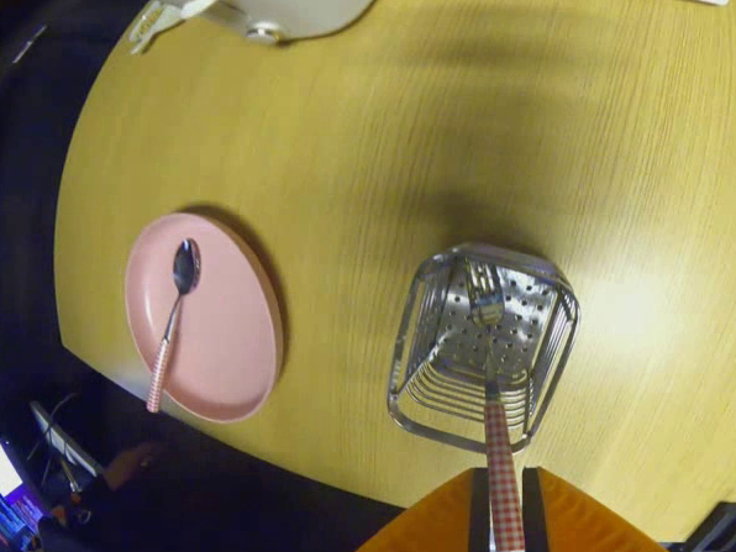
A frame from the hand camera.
[INFO] farthest of the spoon near column 173, row 319 and the surface at column 679, row 457: the spoon near column 173, row 319
[INFO] depth reading for the surface at column 690, row 309: 19.6 cm
[INFO] the surface at column 421, row 263 depth estimate: 26.2 cm
[INFO] the surface at column 588, row 315 depth value: 22.7 cm
